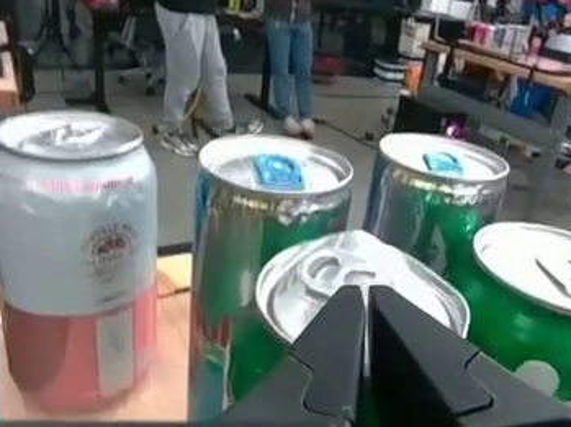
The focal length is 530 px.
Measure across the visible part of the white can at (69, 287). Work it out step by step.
Actual size ~ 12.9 cm
Endpoints: (69, 112), (69, 409)
Size in the image = 409 - 112 = 297 px
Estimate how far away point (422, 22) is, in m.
3.880
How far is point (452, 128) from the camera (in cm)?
325.4
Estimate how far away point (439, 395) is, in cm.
6.3
